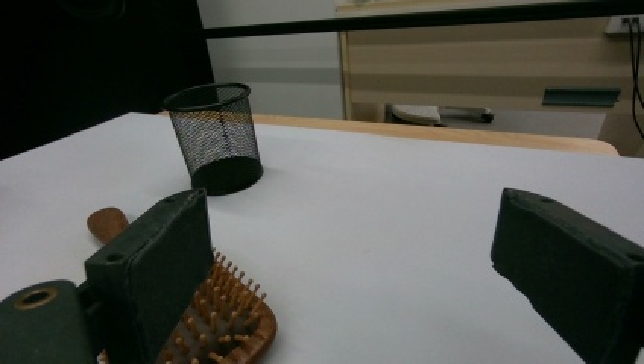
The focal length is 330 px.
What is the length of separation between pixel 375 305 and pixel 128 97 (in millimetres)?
1655

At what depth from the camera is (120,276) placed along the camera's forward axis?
0.06 metres

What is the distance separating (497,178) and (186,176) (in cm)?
34.4

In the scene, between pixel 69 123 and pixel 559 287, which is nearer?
pixel 559 287

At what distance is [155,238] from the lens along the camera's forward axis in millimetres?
70

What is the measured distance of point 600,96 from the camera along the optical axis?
1.13 metres

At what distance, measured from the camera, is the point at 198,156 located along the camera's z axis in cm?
32.9

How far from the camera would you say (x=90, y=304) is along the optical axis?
2.43 inches

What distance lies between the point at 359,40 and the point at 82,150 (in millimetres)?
1175

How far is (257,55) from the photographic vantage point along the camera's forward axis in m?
1.62

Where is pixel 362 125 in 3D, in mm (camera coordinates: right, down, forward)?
(68, -93, 544)

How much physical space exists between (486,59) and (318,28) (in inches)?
25.31

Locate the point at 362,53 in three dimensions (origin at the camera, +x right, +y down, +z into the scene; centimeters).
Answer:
(17.8, -55.3, 142.5)

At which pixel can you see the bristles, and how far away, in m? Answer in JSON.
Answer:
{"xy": [228, 319], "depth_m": 0.180}

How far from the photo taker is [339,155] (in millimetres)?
406

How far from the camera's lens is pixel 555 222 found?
76 mm

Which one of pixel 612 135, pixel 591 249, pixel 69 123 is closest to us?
pixel 591 249

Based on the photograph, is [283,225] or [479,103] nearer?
[283,225]
